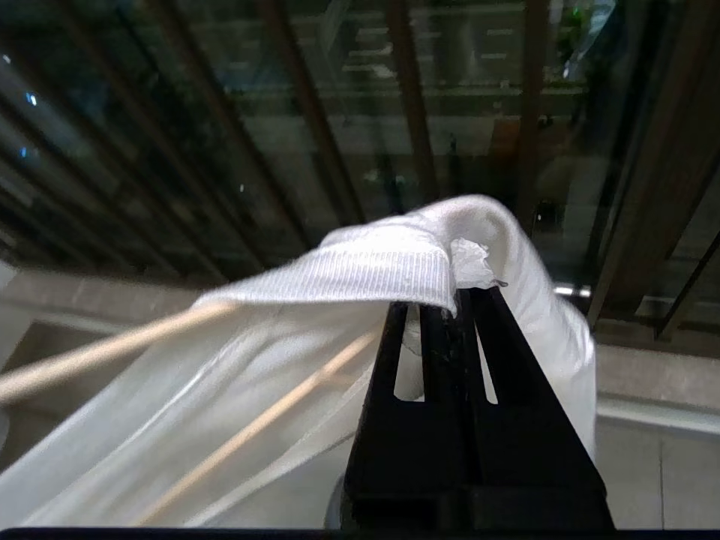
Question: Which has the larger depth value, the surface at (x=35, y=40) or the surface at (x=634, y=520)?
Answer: the surface at (x=634, y=520)

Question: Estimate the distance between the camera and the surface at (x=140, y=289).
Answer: roughly 1.33 m

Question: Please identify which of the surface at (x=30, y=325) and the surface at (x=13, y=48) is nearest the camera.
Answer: the surface at (x=13, y=48)

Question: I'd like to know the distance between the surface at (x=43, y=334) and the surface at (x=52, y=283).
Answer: roughly 0.26 m

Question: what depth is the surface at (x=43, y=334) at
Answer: roughly 1.61 m

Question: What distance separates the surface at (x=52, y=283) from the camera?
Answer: roughly 1.45 m

